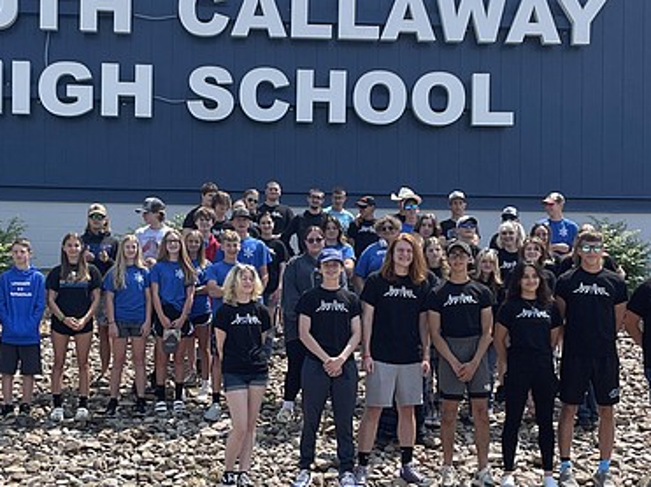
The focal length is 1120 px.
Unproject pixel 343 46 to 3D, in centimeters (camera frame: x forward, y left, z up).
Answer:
(1777, -26, 307)

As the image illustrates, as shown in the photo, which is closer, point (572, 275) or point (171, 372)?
point (572, 275)

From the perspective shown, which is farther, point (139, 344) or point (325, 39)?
point (325, 39)

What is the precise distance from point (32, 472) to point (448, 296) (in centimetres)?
336

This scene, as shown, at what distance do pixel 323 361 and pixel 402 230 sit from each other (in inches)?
114

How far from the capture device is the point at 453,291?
8228mm

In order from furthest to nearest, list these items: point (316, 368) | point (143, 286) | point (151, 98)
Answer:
point (151, 98), point (143, 286), point (316, 368)

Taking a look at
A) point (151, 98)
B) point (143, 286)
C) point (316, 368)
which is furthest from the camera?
point (151, 98)

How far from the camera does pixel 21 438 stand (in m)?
8.89

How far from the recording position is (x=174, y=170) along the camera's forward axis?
56.7 feet

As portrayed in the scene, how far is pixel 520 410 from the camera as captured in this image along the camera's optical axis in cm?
807

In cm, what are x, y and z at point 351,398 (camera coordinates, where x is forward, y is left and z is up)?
(793, -19, -111)

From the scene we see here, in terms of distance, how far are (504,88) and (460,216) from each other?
7.13 meters

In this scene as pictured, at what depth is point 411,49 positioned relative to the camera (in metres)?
17.9

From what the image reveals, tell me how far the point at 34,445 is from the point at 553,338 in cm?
414

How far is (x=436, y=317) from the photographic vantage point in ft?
26.9

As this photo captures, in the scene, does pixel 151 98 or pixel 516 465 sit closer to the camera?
pixel 516 465

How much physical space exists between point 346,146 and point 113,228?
3.85 metres

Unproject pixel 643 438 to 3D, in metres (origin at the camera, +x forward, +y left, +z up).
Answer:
(9.71, -2.73, -1.69)

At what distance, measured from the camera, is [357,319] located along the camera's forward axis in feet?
26.4

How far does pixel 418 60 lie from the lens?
58.6 feet

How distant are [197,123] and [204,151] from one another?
1.46ft

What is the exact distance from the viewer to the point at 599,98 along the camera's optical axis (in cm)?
1820
